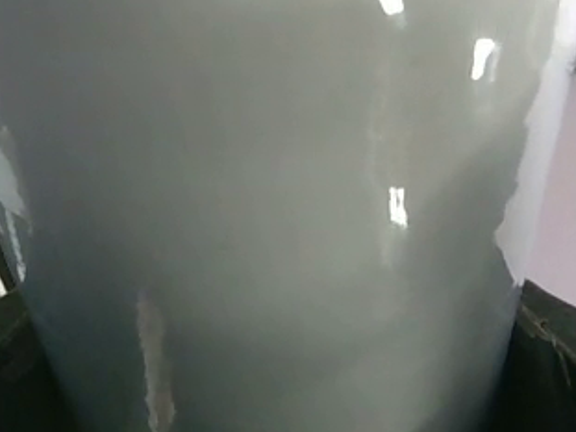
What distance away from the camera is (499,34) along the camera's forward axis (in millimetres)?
62

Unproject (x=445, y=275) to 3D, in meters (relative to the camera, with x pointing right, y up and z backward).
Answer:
(0.016, -0.006, -0.075)

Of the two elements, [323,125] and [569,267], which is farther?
[569,267]

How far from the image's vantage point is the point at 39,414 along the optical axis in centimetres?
9.0

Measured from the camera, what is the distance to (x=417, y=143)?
6.4 cm

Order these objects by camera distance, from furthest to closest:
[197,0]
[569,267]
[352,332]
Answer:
[569,267] → [352,332] → [197,0]

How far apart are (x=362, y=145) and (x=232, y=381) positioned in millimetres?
30

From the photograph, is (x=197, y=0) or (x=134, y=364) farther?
(x=134, y=364)

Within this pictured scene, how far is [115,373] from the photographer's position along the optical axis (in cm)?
8.2

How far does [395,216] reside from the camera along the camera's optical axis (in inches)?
2.65

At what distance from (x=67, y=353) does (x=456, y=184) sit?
0.049m

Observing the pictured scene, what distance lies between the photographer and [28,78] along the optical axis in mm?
61

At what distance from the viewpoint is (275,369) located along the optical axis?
0.076m

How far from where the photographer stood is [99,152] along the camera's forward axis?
6.3 cm

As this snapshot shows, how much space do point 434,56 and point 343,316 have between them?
0.089 feet

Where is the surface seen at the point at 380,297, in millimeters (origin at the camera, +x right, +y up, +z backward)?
(9, -8, -73)

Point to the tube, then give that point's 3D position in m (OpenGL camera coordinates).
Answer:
(263,82), at (-0.002, 0.011, -0.057)
